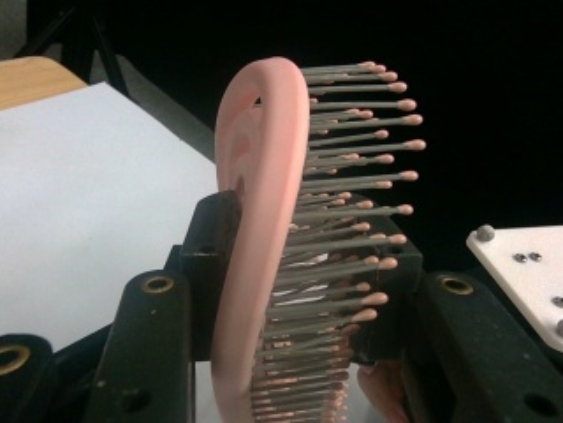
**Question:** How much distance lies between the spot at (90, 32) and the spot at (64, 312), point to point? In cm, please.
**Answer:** 130 cm

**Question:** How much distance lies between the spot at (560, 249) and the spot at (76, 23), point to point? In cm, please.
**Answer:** 145 cm

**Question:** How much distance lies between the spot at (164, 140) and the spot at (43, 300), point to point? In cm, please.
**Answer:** 24 cm

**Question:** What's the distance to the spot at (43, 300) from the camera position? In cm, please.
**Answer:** 26 cm

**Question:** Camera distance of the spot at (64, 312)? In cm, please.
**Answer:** 26 cm

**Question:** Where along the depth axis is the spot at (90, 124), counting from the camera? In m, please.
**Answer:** 0.40 m

